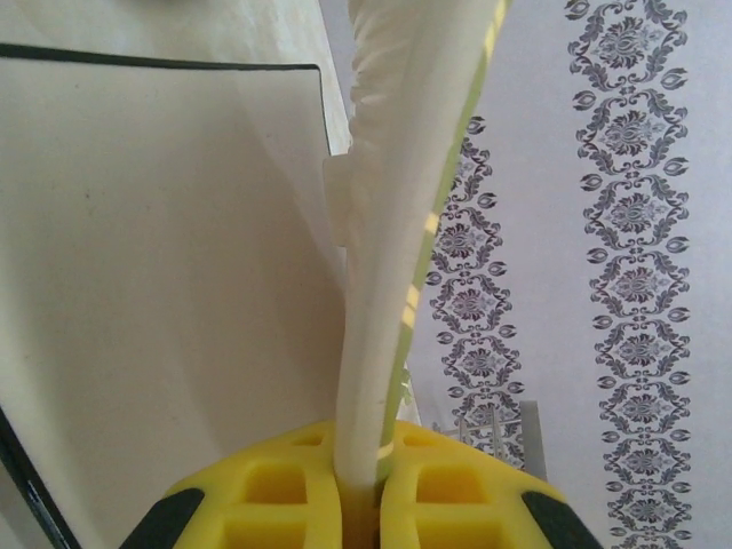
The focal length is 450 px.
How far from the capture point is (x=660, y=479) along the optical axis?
16.33 inches

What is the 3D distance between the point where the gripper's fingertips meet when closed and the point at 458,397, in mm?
364

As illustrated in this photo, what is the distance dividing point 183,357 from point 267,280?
0.220 feet

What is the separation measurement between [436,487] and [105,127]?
0.458 ft

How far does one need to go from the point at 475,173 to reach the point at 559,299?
0.420 feet

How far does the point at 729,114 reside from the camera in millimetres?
300

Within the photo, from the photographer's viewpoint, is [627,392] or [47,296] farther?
[627,392]

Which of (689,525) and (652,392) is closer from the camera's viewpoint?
(652,392)

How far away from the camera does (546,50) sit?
1.028ft

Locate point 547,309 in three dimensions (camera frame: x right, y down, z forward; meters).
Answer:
(0.161, 0.026, 0.382)

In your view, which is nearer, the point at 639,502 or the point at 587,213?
the point at 587,213

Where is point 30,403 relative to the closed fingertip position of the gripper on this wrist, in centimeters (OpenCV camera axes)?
(-8.0, -0.4, 1.4)

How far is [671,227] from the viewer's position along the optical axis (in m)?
0.334

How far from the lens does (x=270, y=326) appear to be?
0.214 meters

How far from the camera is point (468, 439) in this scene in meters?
0.451

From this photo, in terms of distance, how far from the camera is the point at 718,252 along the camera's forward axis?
332 millimetres

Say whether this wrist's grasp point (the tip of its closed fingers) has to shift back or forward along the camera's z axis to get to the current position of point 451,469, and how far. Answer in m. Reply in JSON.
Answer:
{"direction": "back", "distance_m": 0.022}

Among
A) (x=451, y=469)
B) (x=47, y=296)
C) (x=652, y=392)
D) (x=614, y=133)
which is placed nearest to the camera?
(x=451, y=469)

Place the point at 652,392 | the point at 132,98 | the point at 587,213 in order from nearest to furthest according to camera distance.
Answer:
the point at 132,98
the point at 587,213
the point at 652,392

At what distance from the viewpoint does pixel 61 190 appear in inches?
4.84

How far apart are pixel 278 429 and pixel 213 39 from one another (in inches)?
7.10

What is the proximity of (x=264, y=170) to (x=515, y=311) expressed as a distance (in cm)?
25.8

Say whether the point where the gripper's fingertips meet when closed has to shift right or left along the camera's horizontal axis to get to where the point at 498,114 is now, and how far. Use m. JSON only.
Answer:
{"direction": "right", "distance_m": 0.104}

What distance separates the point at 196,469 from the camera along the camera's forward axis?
6.17 inches

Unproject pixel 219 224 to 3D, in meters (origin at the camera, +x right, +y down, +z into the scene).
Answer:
(-0.058, -0.022, 0.188)

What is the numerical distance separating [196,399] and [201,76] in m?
0.133

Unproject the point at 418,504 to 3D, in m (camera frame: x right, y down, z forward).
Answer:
(0.008, 0.030, 0.060)
